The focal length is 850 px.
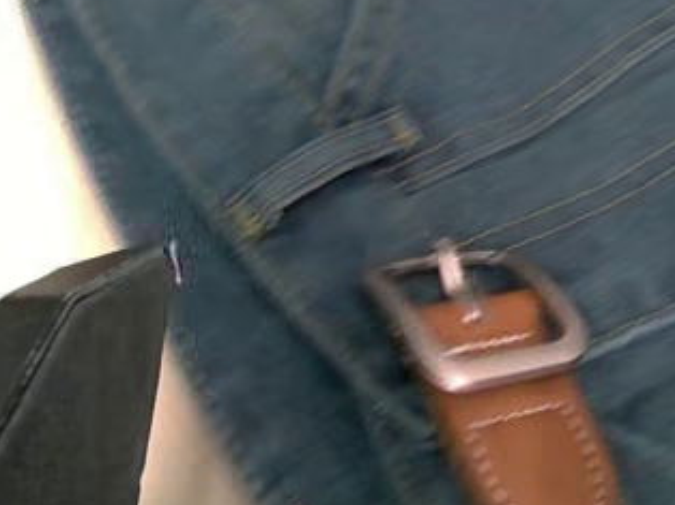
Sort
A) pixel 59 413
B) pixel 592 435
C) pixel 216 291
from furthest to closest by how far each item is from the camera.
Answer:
pixel 216 291, pixel 592 435, pixel 59 413

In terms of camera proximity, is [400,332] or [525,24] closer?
[400,332]

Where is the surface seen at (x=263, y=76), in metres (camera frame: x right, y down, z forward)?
(-0.018, -0.044, 0.213)

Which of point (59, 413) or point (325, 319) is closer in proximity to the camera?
point (59, 413)

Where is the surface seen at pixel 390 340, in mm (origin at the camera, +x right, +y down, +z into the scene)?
(11, 18, 175)

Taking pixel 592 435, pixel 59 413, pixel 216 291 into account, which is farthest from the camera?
pixel 216 291

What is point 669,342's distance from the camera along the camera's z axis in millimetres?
163

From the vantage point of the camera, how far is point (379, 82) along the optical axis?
211mm

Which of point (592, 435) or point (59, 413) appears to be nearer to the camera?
point (59, 413)

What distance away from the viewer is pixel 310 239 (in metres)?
0.189

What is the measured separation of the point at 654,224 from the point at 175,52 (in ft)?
0.417

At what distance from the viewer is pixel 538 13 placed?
0.711 feet

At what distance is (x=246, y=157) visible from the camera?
203 mm

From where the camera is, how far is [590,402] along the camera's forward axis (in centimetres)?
16.1

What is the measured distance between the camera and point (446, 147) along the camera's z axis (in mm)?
199

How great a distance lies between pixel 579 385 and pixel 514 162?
0.057m

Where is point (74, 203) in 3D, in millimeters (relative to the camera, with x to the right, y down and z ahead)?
(-69, -13, 232)

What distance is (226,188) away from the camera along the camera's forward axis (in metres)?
0.201

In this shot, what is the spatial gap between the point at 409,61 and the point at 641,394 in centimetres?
10.2

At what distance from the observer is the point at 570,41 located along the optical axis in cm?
21.0

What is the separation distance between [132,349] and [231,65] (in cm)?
13.9

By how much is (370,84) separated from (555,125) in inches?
1.86

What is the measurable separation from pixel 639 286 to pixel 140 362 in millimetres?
115
